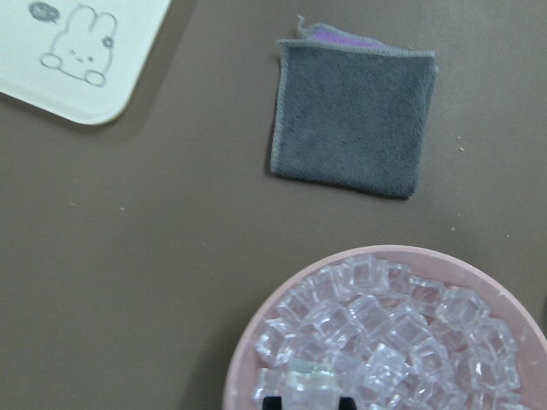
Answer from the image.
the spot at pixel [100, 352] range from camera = 13 in
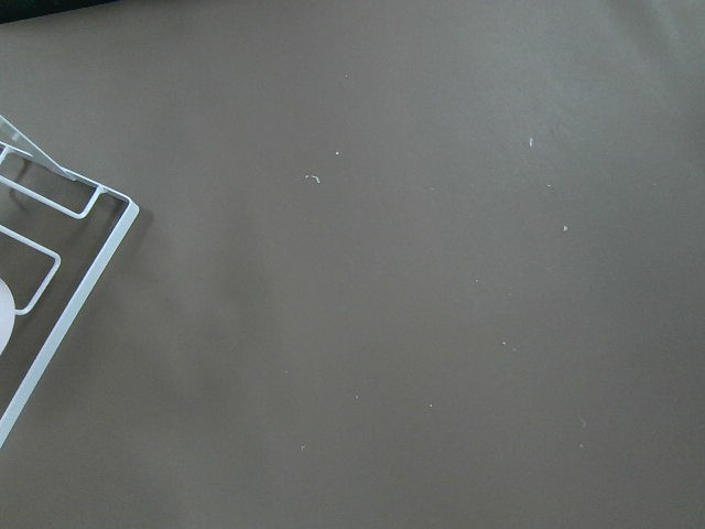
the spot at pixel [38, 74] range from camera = 16 in
